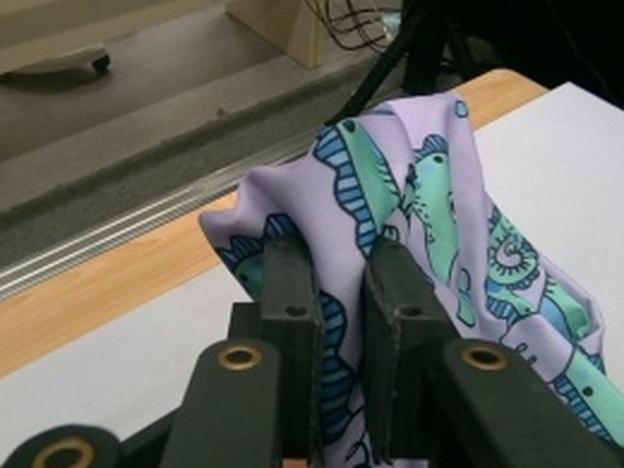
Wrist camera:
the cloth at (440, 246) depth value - 12.0 cm
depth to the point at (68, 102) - 167.9 cm
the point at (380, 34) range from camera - 202.1 cm
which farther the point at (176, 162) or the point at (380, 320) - the point at (176, 162)
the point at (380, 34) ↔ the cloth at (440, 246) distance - 206.1 cm
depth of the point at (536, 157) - 63.0 cm
